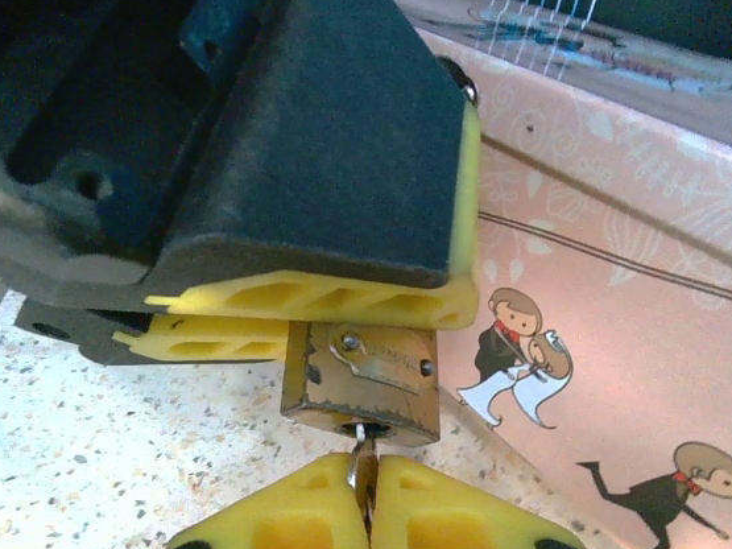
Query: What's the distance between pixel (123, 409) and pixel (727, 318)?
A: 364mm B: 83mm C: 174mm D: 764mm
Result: C
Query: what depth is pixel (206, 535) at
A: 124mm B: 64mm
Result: B
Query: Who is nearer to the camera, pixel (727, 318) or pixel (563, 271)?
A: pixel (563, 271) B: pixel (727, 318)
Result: B
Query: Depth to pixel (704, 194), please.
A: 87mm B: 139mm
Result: A
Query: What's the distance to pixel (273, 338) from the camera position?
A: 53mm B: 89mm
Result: B
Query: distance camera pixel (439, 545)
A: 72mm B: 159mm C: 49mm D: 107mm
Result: A
